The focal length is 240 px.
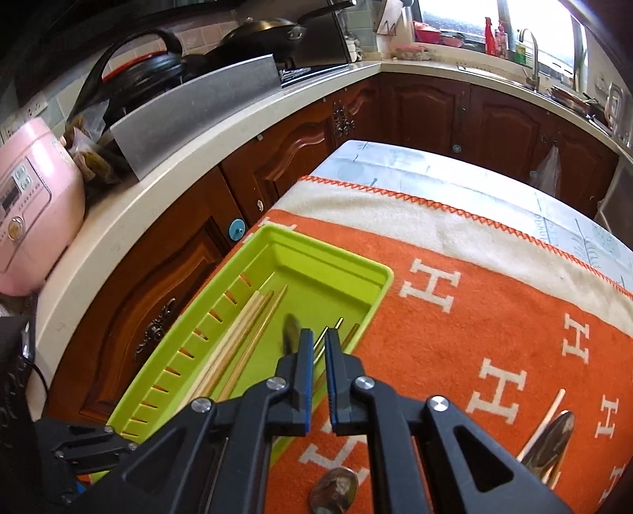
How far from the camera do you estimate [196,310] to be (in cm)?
16.7

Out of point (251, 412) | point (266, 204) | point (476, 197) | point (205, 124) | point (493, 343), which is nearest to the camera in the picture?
point (251, 412)

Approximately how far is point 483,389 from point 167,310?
1.256 ft

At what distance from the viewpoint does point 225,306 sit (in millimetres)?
189

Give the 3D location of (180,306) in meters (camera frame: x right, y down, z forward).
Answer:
(-0.207, 0.052, 0.325)

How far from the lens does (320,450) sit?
13.1 centimetres

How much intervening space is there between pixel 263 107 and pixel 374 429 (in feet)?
1.353

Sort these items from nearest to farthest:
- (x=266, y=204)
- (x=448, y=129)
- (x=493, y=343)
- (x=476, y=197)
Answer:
1. (x=493, y=343)
2. (x=476, y=197)
3. (x=266, y=204)
4. (x=448, y=129)

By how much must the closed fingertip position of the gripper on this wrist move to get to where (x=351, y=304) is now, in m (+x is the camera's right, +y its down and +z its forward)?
(0.027, -0.011, 0.062)

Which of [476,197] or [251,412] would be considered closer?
[251,412]

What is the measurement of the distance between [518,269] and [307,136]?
474 millimetres

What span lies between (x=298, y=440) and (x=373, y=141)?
0.902 m

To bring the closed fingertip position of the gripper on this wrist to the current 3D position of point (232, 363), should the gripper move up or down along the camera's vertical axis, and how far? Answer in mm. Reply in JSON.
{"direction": "down", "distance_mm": 38}

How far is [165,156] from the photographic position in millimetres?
255

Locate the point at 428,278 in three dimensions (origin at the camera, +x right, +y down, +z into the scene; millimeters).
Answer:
(97, 5, 195)

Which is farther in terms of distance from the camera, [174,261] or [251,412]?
[174,261]

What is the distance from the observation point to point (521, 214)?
0.220m

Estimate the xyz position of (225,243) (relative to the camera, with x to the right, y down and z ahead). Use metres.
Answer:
(-0.151, -0.048, 0.376)

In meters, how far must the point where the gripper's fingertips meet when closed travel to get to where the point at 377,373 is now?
0.061

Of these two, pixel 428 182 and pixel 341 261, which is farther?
pixel 428 182

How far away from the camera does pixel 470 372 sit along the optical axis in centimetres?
14.1

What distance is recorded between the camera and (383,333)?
0.175 metres

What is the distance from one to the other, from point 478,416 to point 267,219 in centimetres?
28.4

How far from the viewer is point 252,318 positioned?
0.645 feet

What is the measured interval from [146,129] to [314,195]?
0.804ft

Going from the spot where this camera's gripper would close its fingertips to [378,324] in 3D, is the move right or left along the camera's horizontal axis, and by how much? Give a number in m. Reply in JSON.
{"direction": "right", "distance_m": 0.046}

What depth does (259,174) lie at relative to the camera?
39.4 cm
